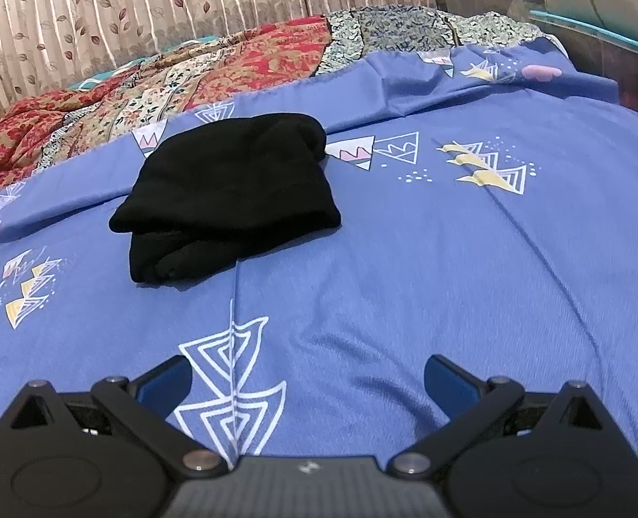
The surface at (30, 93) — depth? It's 0.994 m away.
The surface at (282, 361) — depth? It's 0.218 m away.
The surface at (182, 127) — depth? It's 0.543 m away.
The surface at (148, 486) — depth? It's 0.044 m away.
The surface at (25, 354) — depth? It's 0.271 m away.
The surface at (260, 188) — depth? It's 0.314 m away.
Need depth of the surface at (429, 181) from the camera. About 0.342 m from the camera.
